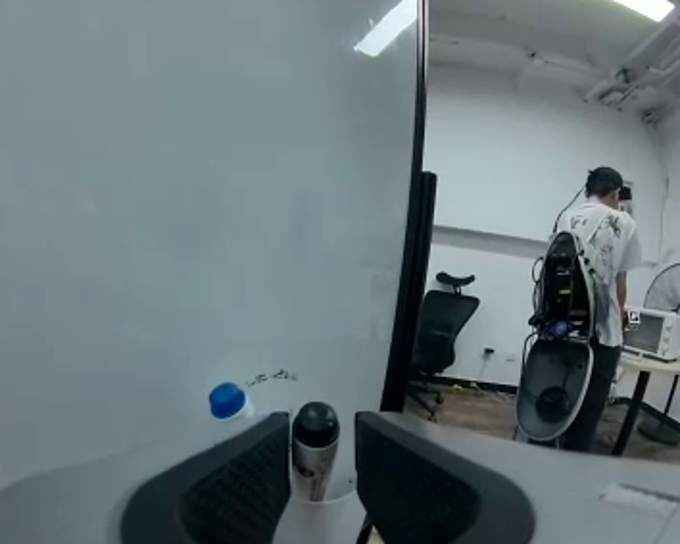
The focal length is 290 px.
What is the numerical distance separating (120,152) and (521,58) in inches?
129.23

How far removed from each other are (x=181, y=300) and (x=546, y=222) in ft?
10.14

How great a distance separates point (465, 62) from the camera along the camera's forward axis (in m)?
2.39

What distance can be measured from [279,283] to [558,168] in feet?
10.55

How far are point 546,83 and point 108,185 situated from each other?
142.59 inches

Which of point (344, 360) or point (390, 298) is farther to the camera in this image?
point (390, 298)

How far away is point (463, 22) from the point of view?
204.8 cm

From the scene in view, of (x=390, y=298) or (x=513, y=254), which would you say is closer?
(x=390, y=298)

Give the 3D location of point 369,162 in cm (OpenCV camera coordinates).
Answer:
(2.5, -8.9, 22.8)

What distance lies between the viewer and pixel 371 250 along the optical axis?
9.77 inches

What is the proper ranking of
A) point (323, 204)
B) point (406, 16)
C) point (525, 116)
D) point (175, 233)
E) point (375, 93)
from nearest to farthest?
point (175, 233) < point (323, 204) < point (375, 93) < point (406, 16) < point (525, 116)

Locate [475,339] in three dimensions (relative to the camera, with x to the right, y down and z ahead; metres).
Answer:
(1.264, 0.623, 2.548)

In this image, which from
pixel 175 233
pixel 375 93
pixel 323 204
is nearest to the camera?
pixel 175 233

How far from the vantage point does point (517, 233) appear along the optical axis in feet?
8.09

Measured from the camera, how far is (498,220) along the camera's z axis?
8.164 ft

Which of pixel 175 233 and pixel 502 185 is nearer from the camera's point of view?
pixel 175 233

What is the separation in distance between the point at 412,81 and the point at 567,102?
3.33m

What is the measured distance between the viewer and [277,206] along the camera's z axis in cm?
15.5

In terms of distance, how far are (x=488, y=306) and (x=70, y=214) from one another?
9.423 ft

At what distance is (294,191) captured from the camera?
0.16 meters

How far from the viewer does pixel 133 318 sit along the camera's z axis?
3.88 inches

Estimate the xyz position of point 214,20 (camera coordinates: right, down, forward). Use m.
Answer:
(-0.057, -0.119, 0.103)

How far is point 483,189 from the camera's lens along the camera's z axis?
249.7cm
